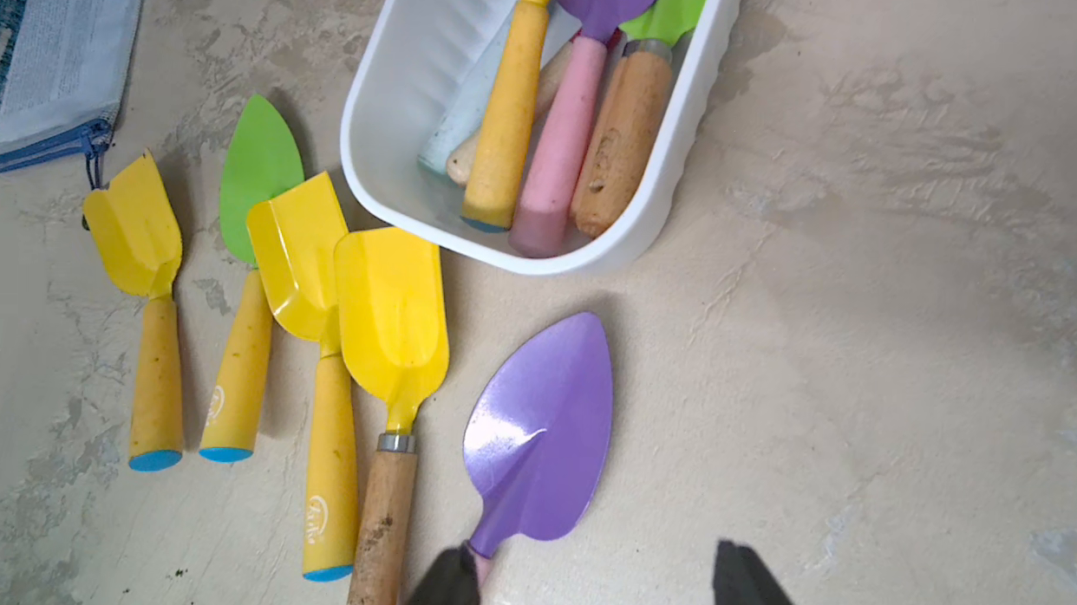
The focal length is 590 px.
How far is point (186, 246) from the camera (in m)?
0.41
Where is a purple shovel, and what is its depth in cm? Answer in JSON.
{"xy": [540, 425], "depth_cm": 28.5}
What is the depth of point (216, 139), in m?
0.42
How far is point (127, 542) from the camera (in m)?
0.37
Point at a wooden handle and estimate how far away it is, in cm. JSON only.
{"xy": [384, 533], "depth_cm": 28.1}
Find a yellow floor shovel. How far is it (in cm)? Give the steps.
Location: (129, 216)
Endpoints: (122, 171), (176, 463)
Apparent size = sqrt((176 - 122)**2 + (463 - 171)**2) = 297 px
Actual size ~ 20.1 cm
Depth = focal length * actual size / apparent size = 590 * 20.1 / 297 = 39.9 cm
